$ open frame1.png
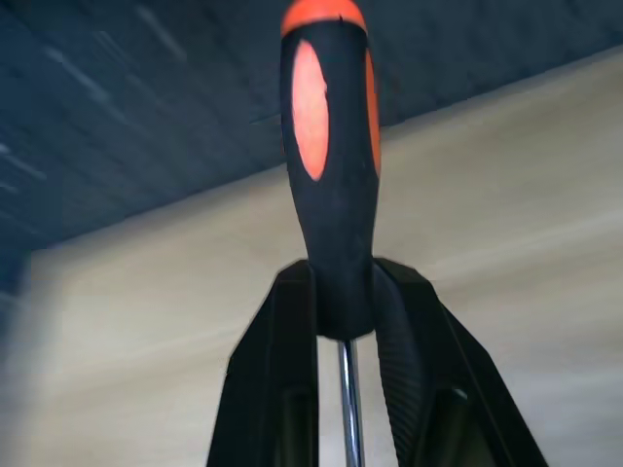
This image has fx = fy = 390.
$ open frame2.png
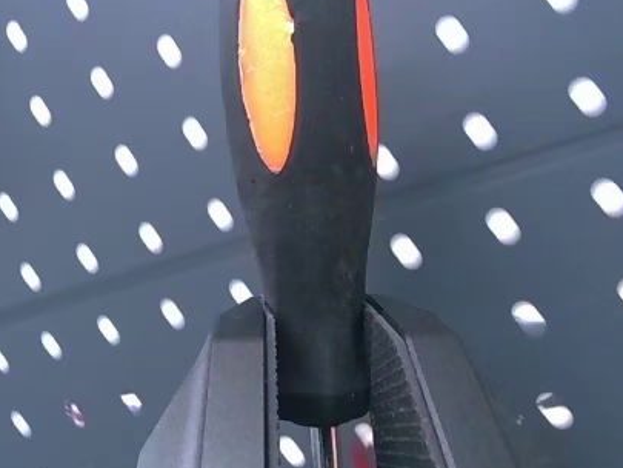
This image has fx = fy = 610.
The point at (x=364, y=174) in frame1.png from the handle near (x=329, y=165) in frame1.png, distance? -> My estimate is 0.8 cm.
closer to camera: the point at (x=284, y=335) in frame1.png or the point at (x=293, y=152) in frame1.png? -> The point at (x=284, y=335) in frame1.png is the nearer one.
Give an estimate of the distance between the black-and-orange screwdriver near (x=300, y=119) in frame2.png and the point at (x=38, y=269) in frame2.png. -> About 12.8 cm.
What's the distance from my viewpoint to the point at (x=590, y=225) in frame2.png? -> Roughly 14.2 cm from the viewpoint.
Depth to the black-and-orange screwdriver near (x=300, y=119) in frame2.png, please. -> Depth: 8.2 cm.
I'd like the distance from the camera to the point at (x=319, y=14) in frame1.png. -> 8.1 cm or so.
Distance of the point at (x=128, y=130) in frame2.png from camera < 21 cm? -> yes
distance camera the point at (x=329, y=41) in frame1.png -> Somewhere near 8.0 cm.
